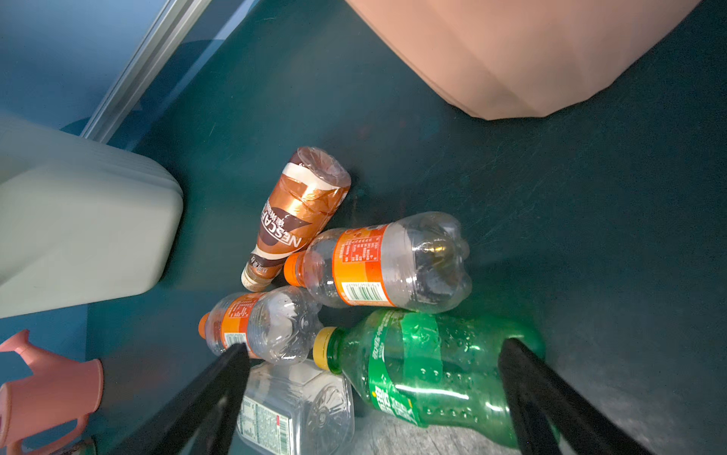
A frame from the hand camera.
Q: How far does the green bottle sit to either side of the jaws?
a) right: 3.3 centimeters b) left: 3.3 centimeters
A: a
Q: which way in the cam pic up or down so the jaws face the green bottle
a) up b) down
A: b
Q: How far is the green bottle beyond where the jaws currently end, along the gripper axis?
a) 3.5 centimeters b) 5.3 centimeters
A: a
